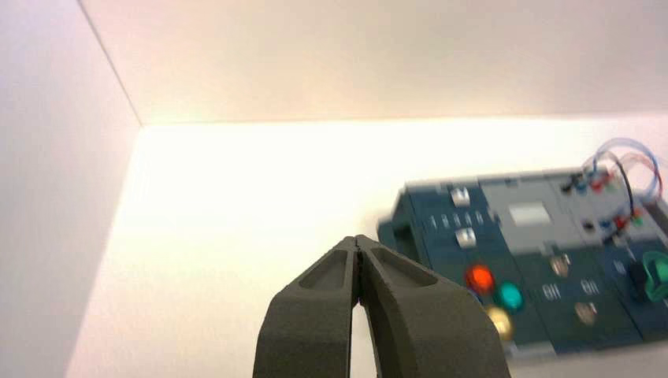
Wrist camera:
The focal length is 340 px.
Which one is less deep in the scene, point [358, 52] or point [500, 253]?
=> point [500, 253]
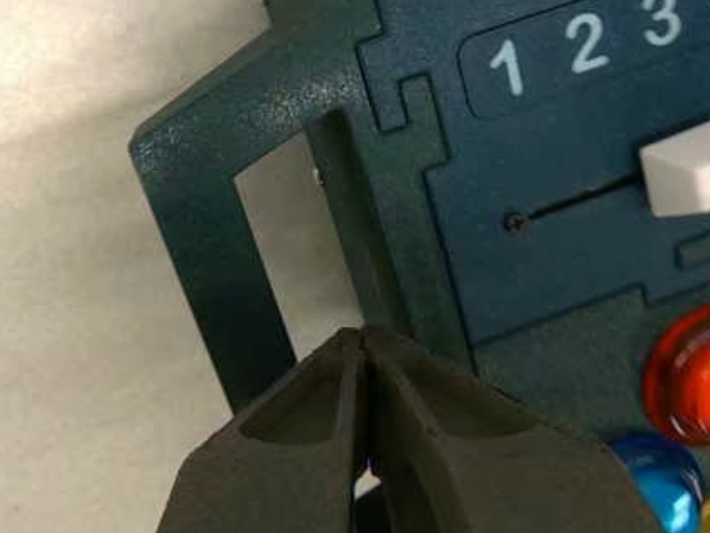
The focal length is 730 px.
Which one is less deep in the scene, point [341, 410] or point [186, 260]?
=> point [341, 410]
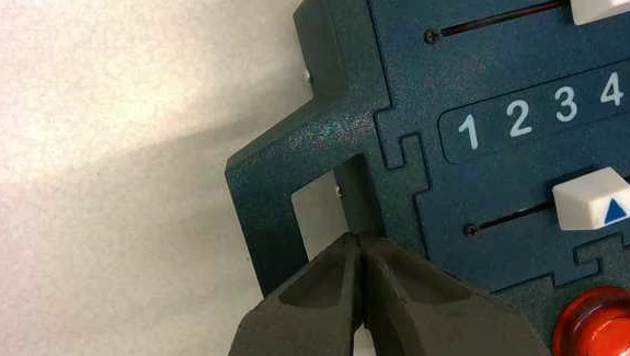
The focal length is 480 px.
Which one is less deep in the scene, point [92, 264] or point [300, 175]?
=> point [300, 175]
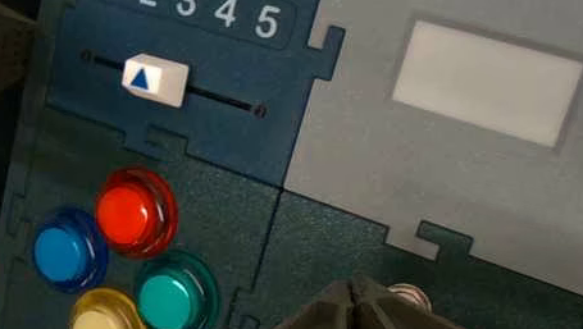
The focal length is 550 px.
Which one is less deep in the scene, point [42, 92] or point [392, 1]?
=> point [392, 1]
